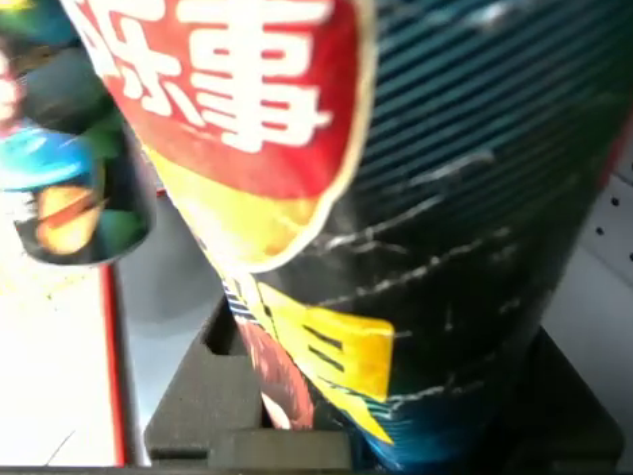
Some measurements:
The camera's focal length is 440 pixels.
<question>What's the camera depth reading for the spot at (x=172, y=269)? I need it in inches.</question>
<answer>12.8</answer>
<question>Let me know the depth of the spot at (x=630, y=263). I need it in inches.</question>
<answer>10.2</answer>
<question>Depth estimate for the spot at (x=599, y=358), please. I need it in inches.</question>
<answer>10.2</answer>
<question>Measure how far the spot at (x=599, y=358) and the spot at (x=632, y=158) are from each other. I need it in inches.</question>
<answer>4.7</answer>
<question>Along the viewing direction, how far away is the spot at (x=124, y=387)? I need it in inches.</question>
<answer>10.2</answer>
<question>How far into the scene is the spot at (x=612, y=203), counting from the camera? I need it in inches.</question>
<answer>10.3</answer>
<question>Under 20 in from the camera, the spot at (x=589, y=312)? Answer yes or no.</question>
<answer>Yes</answer>
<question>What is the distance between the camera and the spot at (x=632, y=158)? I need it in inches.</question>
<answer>9.5</answer>
